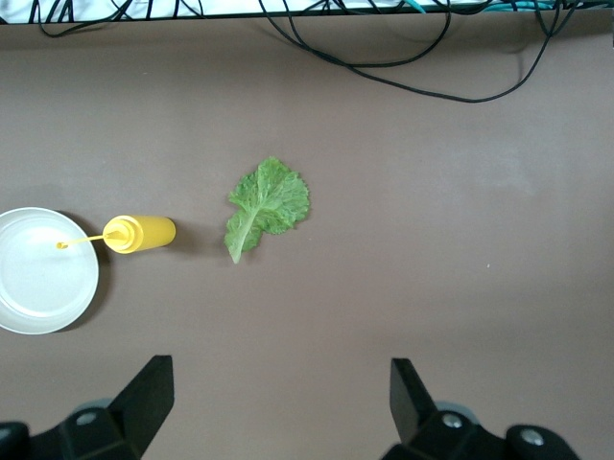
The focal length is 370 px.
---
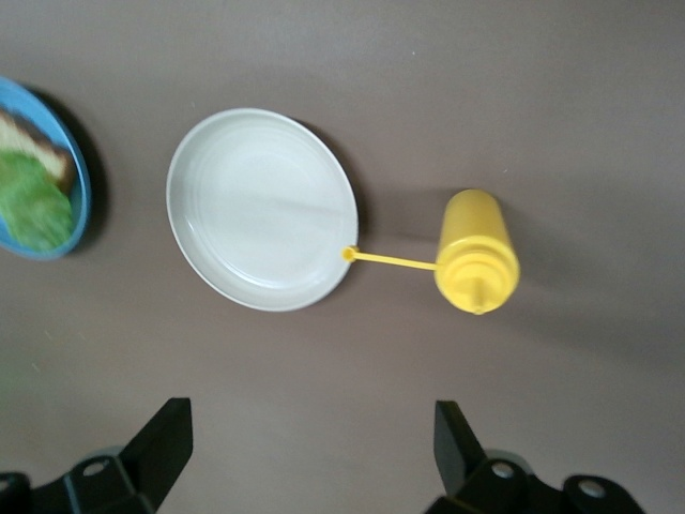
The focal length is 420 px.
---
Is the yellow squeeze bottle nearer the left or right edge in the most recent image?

right

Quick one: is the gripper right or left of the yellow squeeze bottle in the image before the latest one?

right

